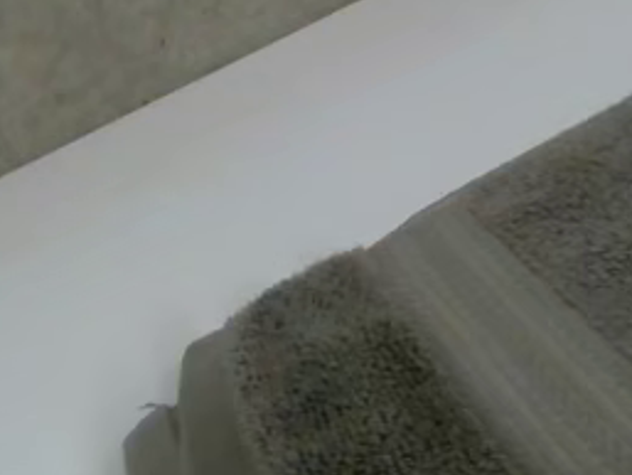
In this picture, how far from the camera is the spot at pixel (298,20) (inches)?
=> around 25.7 inches
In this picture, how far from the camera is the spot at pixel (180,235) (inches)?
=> around 18.3 inches
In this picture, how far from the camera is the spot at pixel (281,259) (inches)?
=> around 16.3 inches
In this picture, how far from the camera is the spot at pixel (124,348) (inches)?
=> around 15.7 inches
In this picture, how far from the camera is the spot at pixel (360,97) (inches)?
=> around 20.5 inches
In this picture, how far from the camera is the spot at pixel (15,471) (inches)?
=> around 14.1 inches
